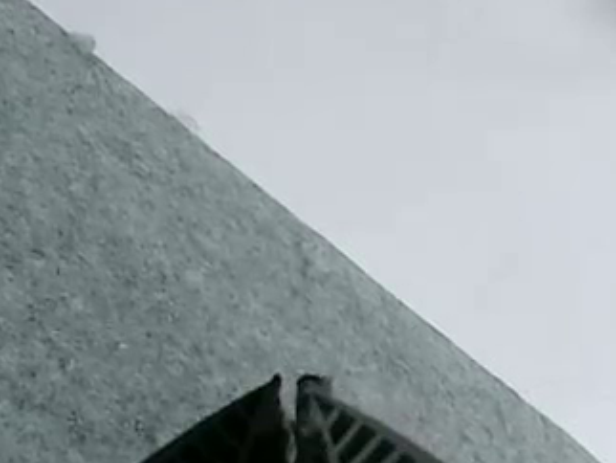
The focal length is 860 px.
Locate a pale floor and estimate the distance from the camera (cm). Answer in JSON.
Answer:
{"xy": [488, 111], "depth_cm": 44.4}

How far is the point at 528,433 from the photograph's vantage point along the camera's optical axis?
512mm

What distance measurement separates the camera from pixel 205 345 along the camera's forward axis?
0.34 m

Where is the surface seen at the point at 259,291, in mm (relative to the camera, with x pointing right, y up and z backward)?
(-22, -28, -393)

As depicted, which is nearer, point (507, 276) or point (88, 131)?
point (88, 131)

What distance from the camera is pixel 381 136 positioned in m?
0.45

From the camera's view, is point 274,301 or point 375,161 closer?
point 274,301

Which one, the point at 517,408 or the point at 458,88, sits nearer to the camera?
the point at 458,88

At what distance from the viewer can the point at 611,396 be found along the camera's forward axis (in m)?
0.54

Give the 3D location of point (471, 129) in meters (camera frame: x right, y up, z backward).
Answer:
(0.085, 0.053, -0.449)

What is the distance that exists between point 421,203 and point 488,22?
0.10 m

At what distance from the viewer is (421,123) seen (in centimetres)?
44.8

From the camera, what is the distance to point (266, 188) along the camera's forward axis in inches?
18.49

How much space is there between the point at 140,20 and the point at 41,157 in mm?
113

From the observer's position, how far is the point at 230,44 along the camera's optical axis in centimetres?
43.1

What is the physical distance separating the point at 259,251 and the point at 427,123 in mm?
112

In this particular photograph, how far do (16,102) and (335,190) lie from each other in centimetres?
17.8

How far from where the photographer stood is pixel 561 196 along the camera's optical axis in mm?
467
